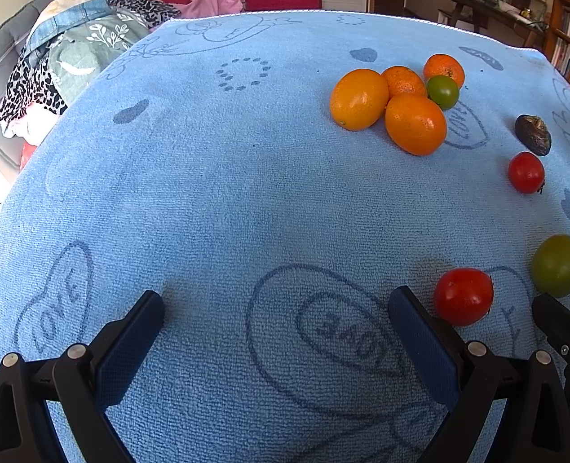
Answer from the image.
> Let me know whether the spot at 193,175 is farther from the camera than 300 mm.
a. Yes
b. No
b
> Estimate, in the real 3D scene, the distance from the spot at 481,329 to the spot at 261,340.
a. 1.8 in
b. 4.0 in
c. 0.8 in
b
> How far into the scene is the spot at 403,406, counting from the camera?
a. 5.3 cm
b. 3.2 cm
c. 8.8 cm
c
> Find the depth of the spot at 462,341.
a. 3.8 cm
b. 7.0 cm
b
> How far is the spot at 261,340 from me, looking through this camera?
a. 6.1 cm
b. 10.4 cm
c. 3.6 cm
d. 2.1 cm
b
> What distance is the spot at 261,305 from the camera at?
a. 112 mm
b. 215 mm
a
